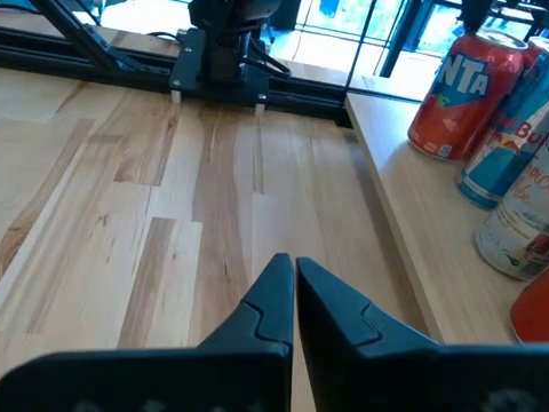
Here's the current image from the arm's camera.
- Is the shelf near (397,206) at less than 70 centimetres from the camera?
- yes
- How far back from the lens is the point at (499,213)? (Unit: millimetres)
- The depth is 284 millimetres.
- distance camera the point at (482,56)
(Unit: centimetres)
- I'd estimate 33.1 centimetres.
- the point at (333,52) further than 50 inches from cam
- yes
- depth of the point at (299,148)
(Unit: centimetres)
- I'd estimate 44.8 centimetres.
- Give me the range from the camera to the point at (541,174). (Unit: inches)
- The camera is 9.8 inches from the point at (541,174).
